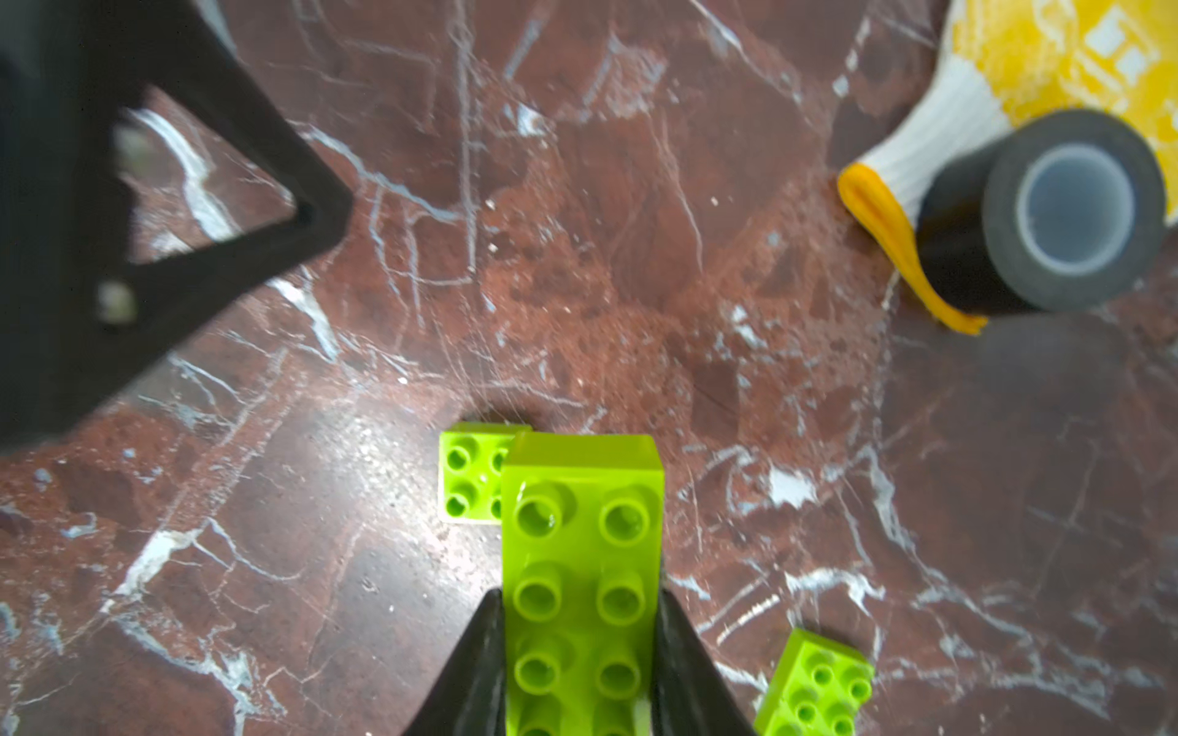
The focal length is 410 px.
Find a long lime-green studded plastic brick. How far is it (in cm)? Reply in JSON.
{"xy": [583, 486], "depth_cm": 7.8}
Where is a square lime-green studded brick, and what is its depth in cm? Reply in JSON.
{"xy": [476, 446], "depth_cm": 15.1}
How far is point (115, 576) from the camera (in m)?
0.175
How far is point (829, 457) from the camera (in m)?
0.171
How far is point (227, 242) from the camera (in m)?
0.092
